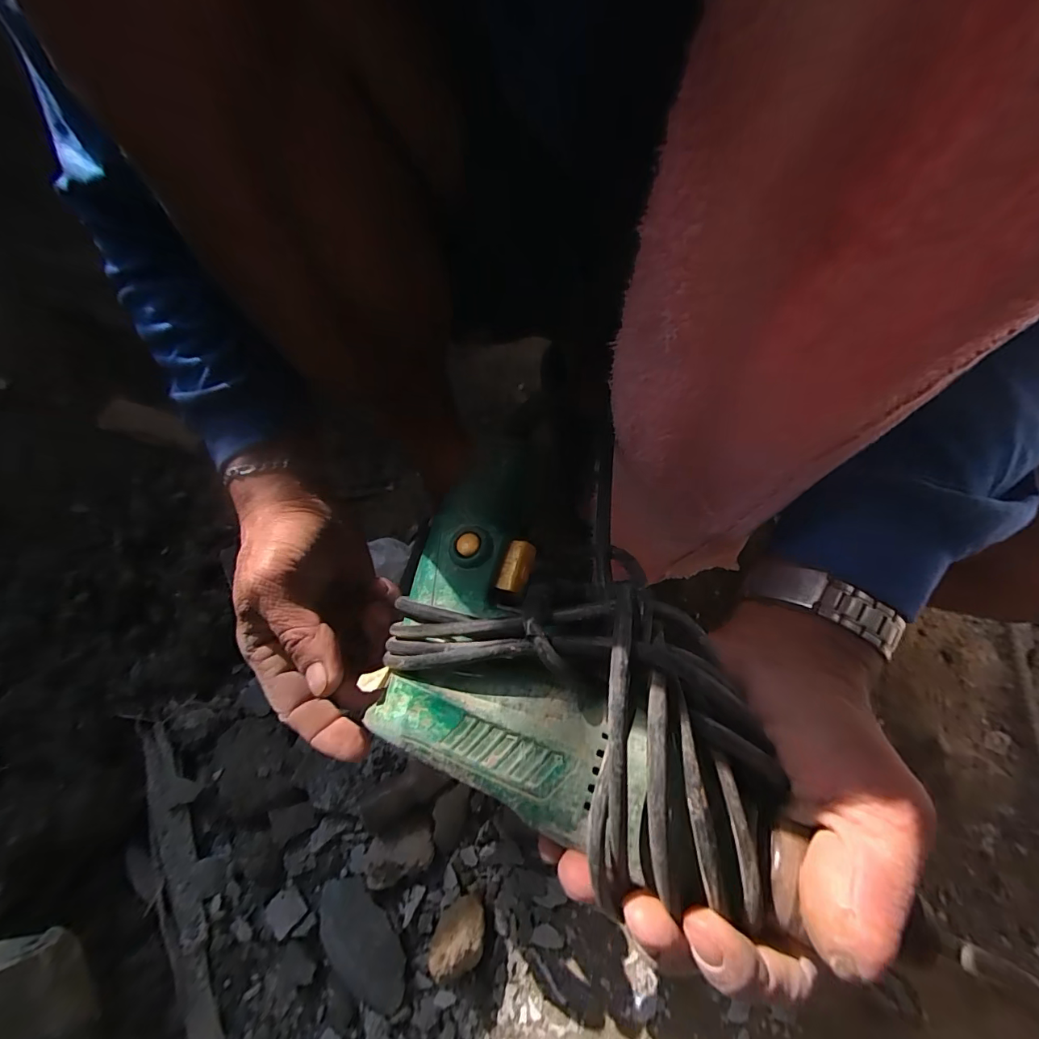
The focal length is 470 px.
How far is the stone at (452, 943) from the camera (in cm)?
32.7
